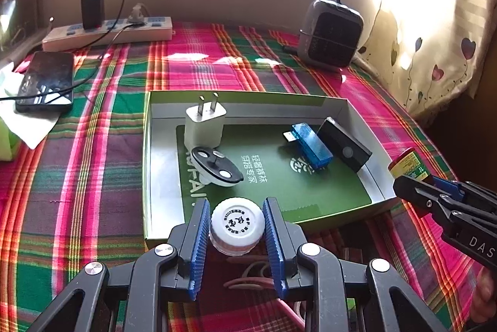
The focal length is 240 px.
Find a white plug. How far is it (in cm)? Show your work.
Pixel: (203, 128)
Endpoints: (185, 120), (223, 123)
Apparent span = sqrt((223 - 185)**2 + (123 - 120)**2) = 38 px
Actual span ~ 3.3 cm
Depth = focal length * actual span / apparent span = 240 * 3.3 / 38 = 20.8 cm
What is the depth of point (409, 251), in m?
0.17
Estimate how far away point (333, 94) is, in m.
0.36
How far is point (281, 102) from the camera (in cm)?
25.8
